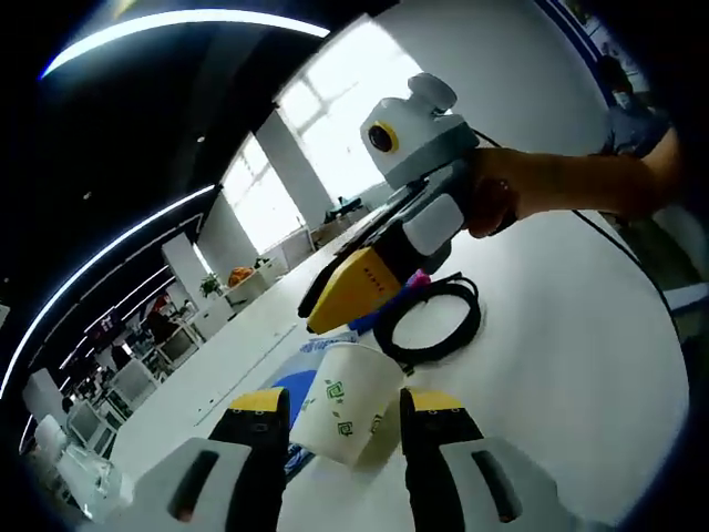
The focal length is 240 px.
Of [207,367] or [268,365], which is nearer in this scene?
[268,365]

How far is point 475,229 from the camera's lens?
0.154 m

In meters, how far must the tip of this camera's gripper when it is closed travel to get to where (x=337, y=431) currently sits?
0.054

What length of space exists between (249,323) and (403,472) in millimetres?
700

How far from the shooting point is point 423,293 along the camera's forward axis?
12.84 inches

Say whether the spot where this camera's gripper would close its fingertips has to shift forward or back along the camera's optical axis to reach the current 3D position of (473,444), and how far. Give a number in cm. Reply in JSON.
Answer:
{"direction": "back", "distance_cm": 7.1}

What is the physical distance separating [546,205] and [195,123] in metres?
3.672

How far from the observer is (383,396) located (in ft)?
0.520

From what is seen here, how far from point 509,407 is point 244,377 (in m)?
0.405

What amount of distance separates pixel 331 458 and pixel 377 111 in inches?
9.80

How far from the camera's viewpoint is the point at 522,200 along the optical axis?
0.141m

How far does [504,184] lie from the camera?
0.138 meters

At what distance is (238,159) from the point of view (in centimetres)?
385.9

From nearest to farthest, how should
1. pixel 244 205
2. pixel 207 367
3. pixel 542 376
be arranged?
pixel 542 376, pixel 207 367, pixel 244 205

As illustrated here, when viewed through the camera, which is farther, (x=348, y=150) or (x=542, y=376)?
(x=348, y=150)

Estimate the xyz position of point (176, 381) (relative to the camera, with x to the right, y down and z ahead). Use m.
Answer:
(-0.529, 0.310, 0.510)

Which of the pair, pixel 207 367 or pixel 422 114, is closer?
pixel 422 114

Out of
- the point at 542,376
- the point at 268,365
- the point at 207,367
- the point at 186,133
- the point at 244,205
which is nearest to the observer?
the point at 542,376

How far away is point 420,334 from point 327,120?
3234mm

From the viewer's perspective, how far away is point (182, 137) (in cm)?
218.1

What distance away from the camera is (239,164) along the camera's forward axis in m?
3.945

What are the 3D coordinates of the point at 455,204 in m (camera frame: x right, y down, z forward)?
(0.058, -0.042, 0.117)

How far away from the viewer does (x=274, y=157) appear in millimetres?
3300

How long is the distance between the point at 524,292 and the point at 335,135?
3163 millimetres

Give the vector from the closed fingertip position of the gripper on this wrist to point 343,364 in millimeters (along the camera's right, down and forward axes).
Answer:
(-4, 14, 47)

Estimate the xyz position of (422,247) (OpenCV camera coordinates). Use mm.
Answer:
(37, -16, 118)

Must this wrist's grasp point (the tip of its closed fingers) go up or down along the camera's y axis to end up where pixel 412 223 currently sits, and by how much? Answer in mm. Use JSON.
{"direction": "up", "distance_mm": 79}
